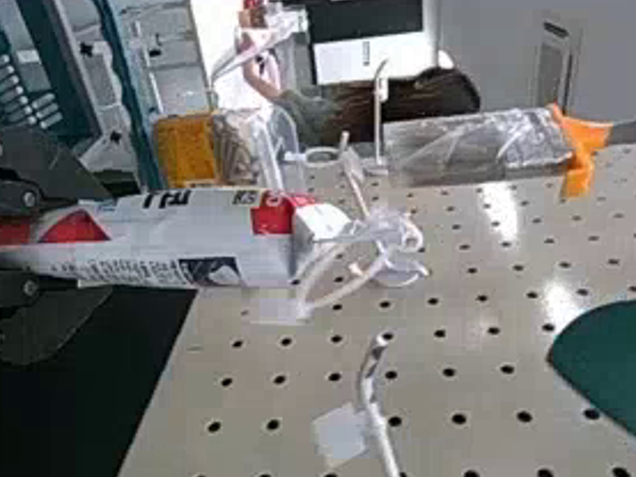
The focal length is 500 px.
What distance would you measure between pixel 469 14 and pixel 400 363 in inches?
199.31

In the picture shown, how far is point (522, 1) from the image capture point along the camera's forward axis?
428.0 centimetres

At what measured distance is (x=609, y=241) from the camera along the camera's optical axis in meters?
0.336

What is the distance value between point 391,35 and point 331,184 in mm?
4849

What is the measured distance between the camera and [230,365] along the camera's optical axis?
279 mm

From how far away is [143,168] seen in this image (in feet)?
1.020

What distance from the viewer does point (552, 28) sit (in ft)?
13.852

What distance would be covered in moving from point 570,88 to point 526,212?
14.496 feet

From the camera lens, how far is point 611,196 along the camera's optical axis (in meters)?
0.387

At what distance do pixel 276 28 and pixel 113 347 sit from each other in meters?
1.844

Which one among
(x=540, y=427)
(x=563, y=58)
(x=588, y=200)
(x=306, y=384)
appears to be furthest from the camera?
(x=563, y=58)

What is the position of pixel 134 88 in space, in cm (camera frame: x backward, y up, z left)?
(-28.5, 8.7, 10.6)

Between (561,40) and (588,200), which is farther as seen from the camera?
(561,40)

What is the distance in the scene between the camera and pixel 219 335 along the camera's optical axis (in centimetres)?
30.2

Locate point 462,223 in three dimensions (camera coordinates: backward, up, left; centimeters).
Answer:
(-37.9, 1.1, -10.9)

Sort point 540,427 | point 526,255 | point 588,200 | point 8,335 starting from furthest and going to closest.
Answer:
point 588,200
point 526,255
point 540,427
point 8,335

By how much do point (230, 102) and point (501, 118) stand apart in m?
1.530

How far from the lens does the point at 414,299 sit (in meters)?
0.308

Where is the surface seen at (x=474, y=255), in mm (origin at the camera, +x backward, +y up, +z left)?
(-341, -12, -106)

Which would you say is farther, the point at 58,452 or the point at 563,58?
the point at 563,58

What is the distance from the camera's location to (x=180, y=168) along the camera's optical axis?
12.46 inches

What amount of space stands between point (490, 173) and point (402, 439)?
0.141m

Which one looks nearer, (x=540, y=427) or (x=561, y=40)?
(x=540, y=427)
